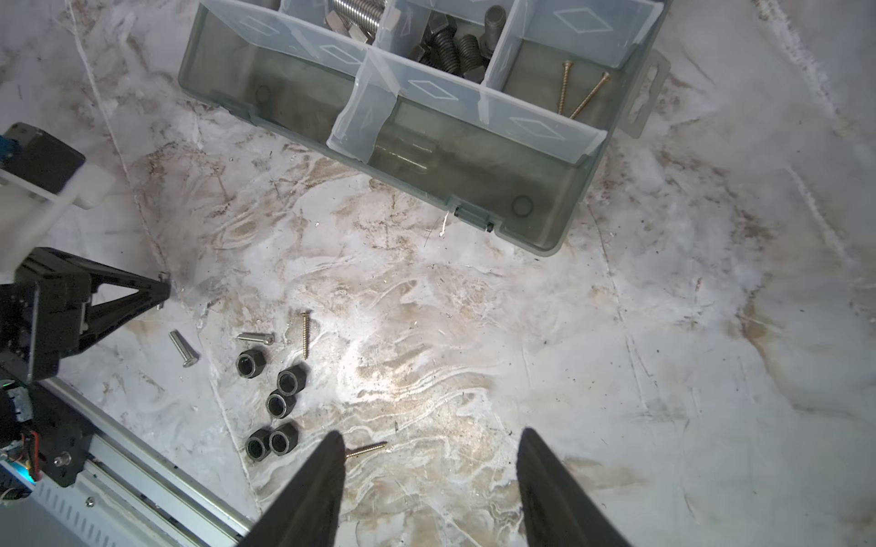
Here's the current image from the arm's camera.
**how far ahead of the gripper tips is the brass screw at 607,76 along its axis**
17.7 centimeters more.

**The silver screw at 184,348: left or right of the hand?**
The silver screw at 184,348? left.

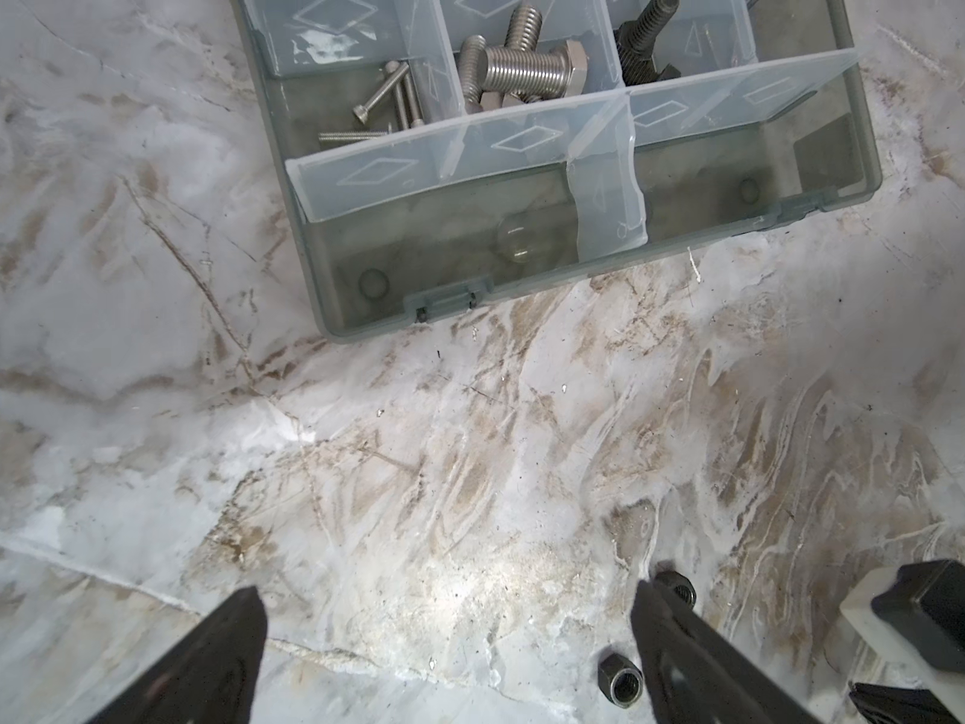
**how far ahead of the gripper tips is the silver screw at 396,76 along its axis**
18.4 centimeters more.

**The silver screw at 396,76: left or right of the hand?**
The silver screw at 396,76? left.

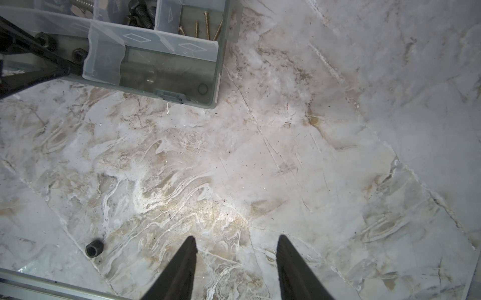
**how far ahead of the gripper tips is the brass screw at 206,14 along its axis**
22.7 centimeters more.

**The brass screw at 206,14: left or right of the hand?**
The brass screw at 206,14? left.

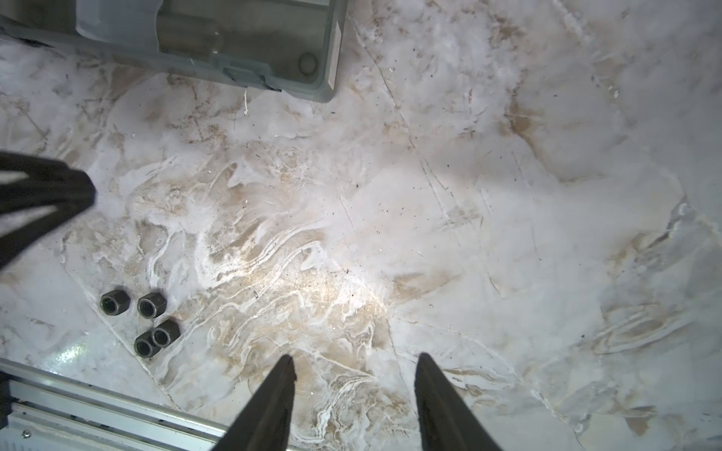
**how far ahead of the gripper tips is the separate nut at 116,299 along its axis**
13.0 centimeters more.

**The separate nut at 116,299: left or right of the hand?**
The separate nut at 116,299? left.

